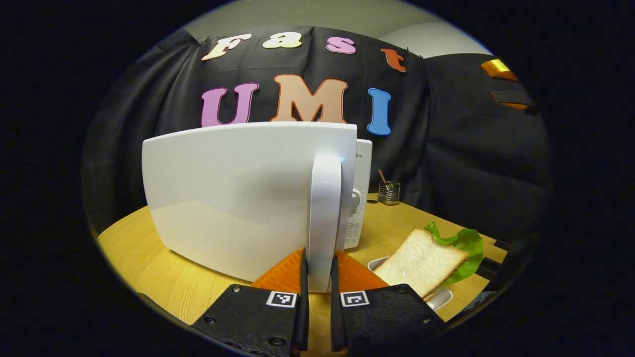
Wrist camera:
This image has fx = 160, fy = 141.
(1) Where along the depth axis is the holder located at (389, 192), counting from the camera (cm)?
Solution: Approximately 60.4 cm
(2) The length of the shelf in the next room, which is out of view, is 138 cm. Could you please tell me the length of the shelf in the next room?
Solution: It is 138 cm.
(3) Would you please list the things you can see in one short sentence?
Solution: I can see a white appliance with its door open, a slice of bread with a green leaf on a dish, a small dark holder, colourful letters and a black curtain.
(4) How far away does the white microwave door located at (238, 193) sit from the point where this was shot (cm)?
Solution: Approximately 13.0 cm
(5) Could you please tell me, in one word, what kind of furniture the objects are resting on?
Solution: Table
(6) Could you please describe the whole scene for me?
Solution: A gripper with black and orange fingers is at the handle of a white appliance's open door. Bread and a green leaf sit on a dish to the right, with a small dark holder further back. Behind them, colourful letters reading "Fast UMI" hang on a black curtain.
